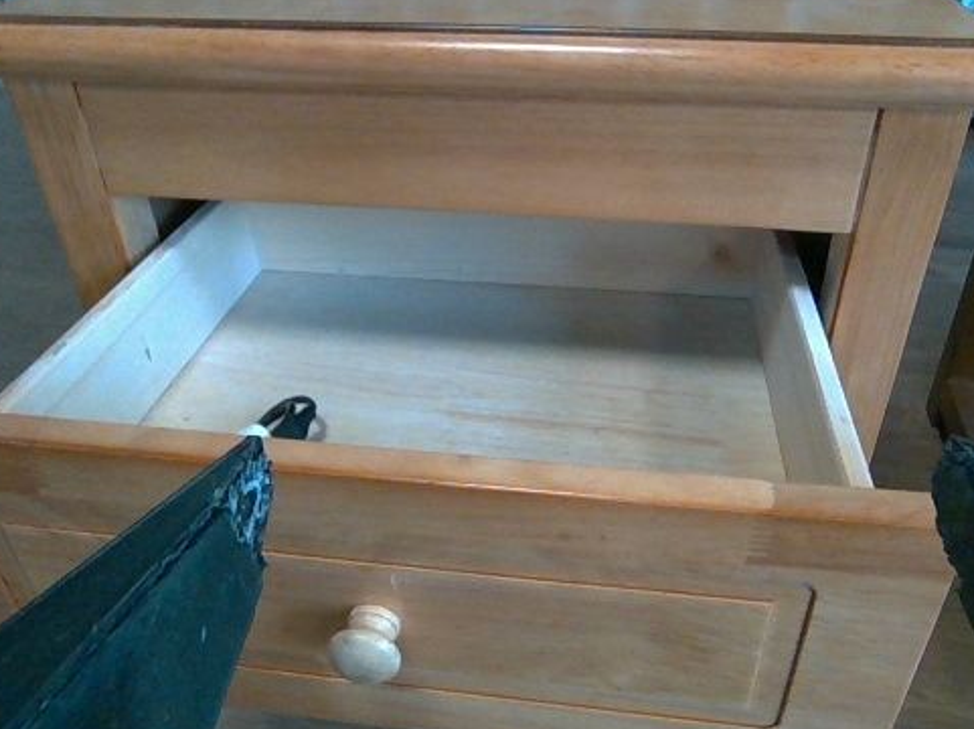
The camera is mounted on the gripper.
Query: How much distance separates the camera from the drawer near (x=689, y=614)?
[1] 7 inches [2] 10 inches
Result: [2] 10 inches
Query: Would a 1.4 inches slot accommodate the round knob near (x=365, y=655) widthwise?
[1] Yes [2] No
Result: [1] Yes
